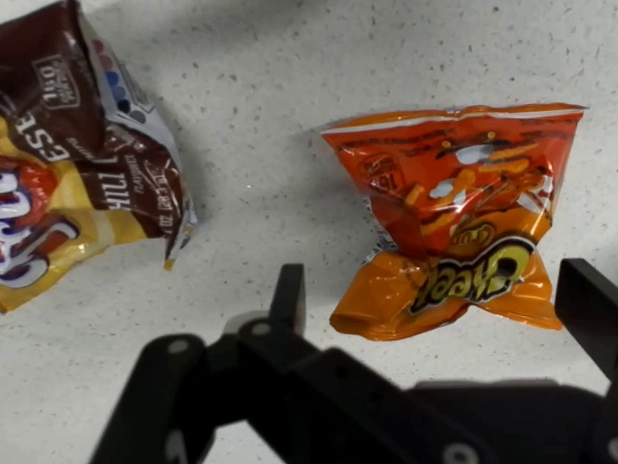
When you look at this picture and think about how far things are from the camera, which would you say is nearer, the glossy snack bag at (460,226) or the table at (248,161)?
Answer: glossy snack bag
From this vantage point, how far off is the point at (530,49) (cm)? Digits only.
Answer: 19.6
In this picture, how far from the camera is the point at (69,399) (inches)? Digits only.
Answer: 12.6
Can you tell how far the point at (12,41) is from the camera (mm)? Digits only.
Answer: 160
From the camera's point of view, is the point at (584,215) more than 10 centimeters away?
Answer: yes
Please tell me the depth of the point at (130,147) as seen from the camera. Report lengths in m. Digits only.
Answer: 0.184
